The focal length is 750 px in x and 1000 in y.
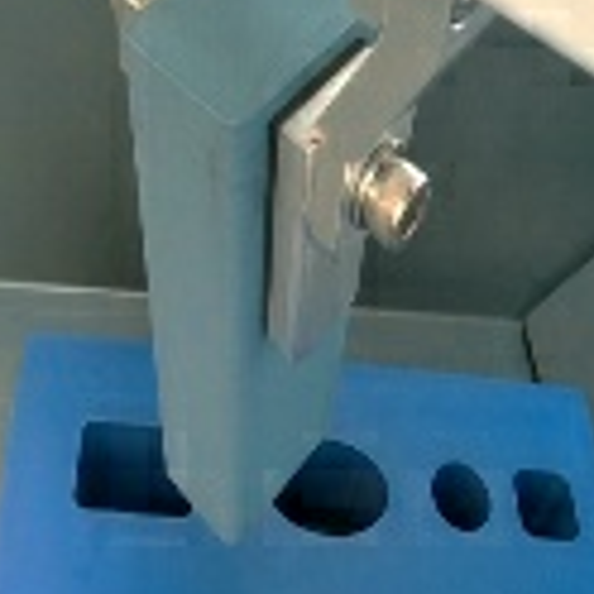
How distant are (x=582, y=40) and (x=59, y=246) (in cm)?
32.0

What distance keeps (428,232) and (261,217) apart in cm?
25.9

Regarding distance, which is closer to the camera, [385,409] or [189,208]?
[189,208]

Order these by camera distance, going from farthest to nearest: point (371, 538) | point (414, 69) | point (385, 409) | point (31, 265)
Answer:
point (31, 265) → point (385, 409) → point (371, 538) → point (414, 69)

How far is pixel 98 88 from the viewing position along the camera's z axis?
33.1 centimetres

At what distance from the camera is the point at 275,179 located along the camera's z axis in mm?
127

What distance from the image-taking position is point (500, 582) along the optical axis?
27.1cm

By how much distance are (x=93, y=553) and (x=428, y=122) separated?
0.207 meters

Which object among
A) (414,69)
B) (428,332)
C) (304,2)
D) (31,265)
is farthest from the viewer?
(428,332)

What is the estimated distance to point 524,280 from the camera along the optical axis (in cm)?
39.8

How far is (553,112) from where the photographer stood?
0.356 m

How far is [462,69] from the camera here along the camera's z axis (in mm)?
341

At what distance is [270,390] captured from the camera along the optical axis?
0.533ft

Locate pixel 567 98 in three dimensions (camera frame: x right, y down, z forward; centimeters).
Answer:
(11.8, -6.5, 35.3)

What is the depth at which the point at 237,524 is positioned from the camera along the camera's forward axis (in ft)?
0.597

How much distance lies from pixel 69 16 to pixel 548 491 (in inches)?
9.63

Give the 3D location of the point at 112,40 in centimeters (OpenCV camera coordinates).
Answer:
(-8.0, -8.3, 32.3)

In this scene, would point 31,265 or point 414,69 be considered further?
point 31,265

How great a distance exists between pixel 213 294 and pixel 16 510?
151mm

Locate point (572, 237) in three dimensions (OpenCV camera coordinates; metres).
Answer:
(0.134, -0.021, 0.387)

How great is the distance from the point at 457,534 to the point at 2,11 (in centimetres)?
24.2

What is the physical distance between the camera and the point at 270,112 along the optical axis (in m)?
0.120

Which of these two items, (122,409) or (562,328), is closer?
(122,409)
